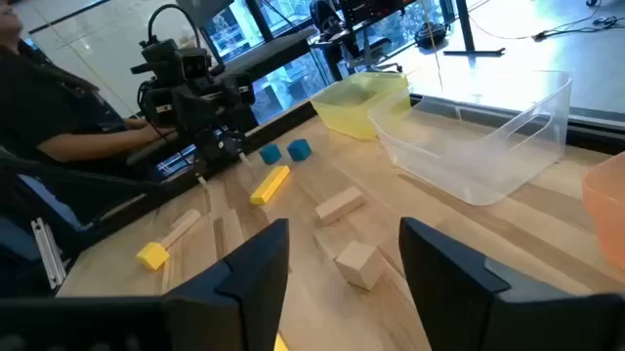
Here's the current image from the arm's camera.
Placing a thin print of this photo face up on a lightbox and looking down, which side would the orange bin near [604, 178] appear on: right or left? right
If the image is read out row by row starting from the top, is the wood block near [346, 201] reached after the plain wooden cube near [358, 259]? no
